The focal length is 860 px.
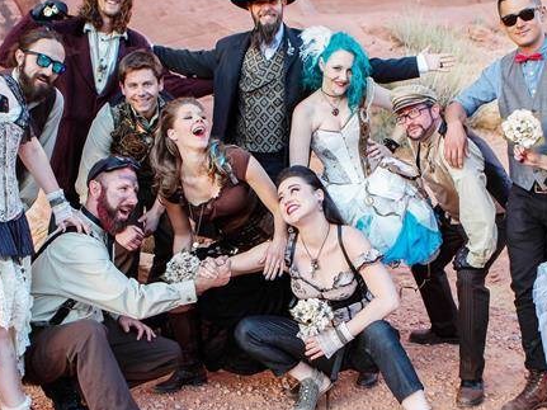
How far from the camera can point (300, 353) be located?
4.49m

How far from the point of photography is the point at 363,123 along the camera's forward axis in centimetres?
484

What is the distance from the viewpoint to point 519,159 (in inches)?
167

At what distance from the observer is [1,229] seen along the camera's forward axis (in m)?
3.91

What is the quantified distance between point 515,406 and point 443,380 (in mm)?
541

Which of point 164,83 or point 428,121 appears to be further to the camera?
point 164,83

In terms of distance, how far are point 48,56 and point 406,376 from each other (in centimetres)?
252

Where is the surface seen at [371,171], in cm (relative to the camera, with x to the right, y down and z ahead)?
(55, -19, 482)

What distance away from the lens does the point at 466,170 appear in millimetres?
4438

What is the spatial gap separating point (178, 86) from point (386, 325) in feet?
7.36

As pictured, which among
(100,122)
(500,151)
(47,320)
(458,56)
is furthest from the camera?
(458,56)

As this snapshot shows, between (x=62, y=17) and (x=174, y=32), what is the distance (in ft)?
13.5

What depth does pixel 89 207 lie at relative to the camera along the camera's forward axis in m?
4.37

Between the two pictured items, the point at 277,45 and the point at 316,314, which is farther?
the point at 277,45

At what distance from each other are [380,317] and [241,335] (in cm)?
79

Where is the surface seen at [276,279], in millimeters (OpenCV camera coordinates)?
(14, 418, 4787)

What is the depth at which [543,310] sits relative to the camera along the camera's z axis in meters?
4.26

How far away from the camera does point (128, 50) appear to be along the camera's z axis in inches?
211

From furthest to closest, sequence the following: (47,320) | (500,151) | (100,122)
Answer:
(500,151) > (100,122) > (47,320)

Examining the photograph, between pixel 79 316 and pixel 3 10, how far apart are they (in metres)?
5.27

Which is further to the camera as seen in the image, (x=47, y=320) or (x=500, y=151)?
(x=500, y=151)

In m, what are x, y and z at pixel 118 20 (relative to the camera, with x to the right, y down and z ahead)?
(-0.97, -1.15, 5.33)

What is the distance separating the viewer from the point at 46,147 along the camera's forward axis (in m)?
4.82
